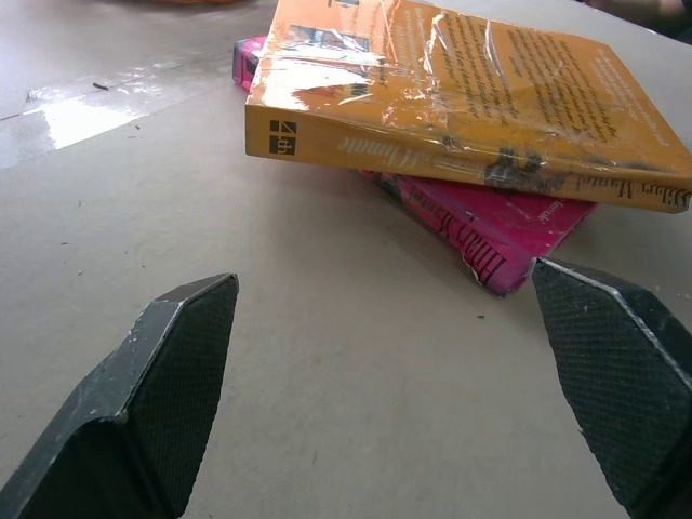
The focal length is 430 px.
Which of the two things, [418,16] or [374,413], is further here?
[418,16]

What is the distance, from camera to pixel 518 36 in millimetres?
248

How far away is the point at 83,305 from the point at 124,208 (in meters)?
0.04

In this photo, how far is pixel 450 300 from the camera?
16.0 cm

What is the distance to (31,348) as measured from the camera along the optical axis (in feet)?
0.39

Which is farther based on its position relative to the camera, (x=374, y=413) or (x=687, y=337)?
(x=374, y=413)

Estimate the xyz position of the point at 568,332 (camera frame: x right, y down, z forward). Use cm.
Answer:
(4.6, 1.5, 8.7)

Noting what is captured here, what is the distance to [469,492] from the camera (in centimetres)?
11.7

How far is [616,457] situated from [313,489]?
72 millimetres

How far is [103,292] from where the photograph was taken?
0.442ft

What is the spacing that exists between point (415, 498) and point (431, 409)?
0.03 metres

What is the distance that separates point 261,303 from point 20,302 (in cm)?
7.2

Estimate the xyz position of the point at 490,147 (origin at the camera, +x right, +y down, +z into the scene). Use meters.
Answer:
(0.057, -0.045, 0.167)

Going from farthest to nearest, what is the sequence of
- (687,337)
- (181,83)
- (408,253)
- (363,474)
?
(181,83) > (408,253) > (363,474) > (687,337)

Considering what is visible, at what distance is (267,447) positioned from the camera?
0.376 ft

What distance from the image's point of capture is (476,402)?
0.14 m

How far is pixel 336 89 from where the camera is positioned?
0.17 m

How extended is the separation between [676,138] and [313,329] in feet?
0.65

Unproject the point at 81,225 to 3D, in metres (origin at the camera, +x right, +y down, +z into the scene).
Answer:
(-0.094, -0.013, 0.150)

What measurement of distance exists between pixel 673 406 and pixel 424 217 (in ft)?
0.44

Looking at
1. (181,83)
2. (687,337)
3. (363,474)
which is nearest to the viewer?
(687,337)

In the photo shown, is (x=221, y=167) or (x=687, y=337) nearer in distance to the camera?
(x=687, y=337)

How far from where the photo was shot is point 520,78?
0.21m
